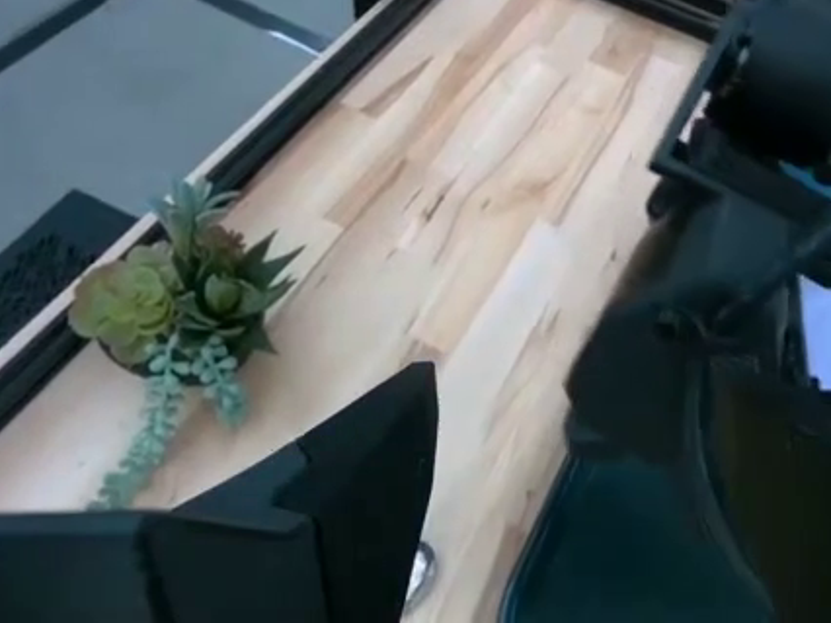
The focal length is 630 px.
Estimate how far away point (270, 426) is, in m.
0.429
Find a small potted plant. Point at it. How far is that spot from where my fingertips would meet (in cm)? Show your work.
Where the fingertips would meet: at (571, 389), depth: about 11.0 cm
Small potted plant: at (170, 303), depth: about 38.3 cm
Ahead = object depth - fingertip depth = 38.3 - 11.0 = 27.3 cm
Right of the fingertips: about -21.9 cm
Down from the fingertips: about -0.4 cm
Total distance = sqrt(ahead^2 + right^2 + down^2) = sqrt(27.3^2 + (-21.9)^2 + (-0.4)^2) = 35.0 cm
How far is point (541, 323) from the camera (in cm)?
49.7
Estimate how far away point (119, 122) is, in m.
1.633
